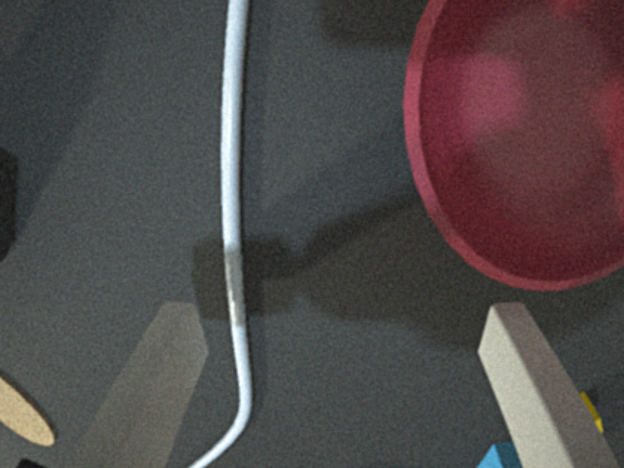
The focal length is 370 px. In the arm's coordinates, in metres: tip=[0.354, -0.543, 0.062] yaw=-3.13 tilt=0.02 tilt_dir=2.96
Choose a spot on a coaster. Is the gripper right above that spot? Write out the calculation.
Coaster: pixel (9, 403)
Going straight down, the gripper lands at: (342, 300)
Offset right in the picture ≈ -0.233 m
Offset up in the picture ≈ -0.103 m
Picture right, in the arm's axes = (cos(yaw), sin(yaw)) = (cos(-3.13), sin(-3.13)) = (-1.000, -0.012)
Picture up, in the arm's axes = (-sin(yaw), cos(yaw)) = (0.012, -1.000)
Move = offset right × picture right + offset up × picture up = -0.233 × (-1.000, -0.012) + (-0.103) × (0.012, -1.000) = (0.232, 0.106) m
Goal = tip + move = (0.354, -0.543) + (0.232, 0.106) = (0.586, -0.437) m
Length of the move = √(0.232² + 0.106²) = 0.255 m
Lined up (within 0.02 m)? 0.255 ≥ 0.02, so no
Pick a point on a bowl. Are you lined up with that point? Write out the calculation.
Bowl: pixel (553, 104)
Going straight down, the gripper lands at: (342, 300)
Offset right in the picture ≈ 0.063 m
Offset up in the picture ≈ 0.069 m
Picture right, in the arm's axes = (cos(yaw), sin(yaw)) = (cos(-3.13), sin(-3.13)) = (-1.000, -0.012)
Picture up, in the arm's axes = (-sin(yaw), cos(yaw)) = (0.012, -1.000)
Move = offset right × picture right + offset up × picture up = 0.063 × (-1.000, -0.012) + 0.069 × (0.012, -1.000) = (-0.062, -0.070) m
Goal = tip + move = (0.354, -0.543) + (-0.062, -0.070) = (0.292, -0.613) m
Length of the move = √((-0.062)² + (-0.070)²) = 0.094 m
Lined up (within 0.02 m)? 0.094 ≥ 0.02, so no
